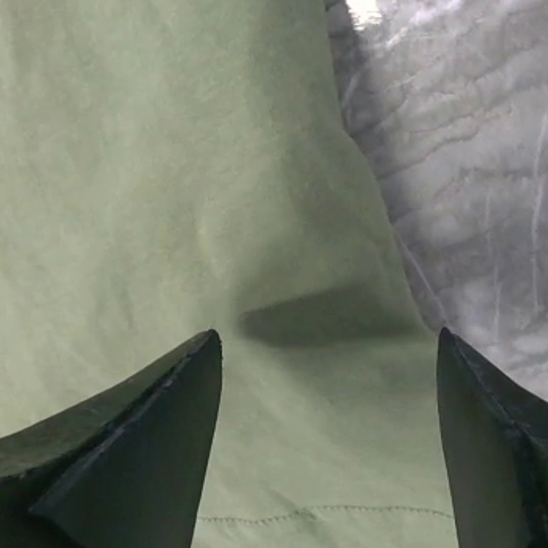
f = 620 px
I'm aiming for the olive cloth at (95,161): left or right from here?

Left

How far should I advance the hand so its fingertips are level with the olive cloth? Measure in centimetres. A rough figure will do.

6 cm

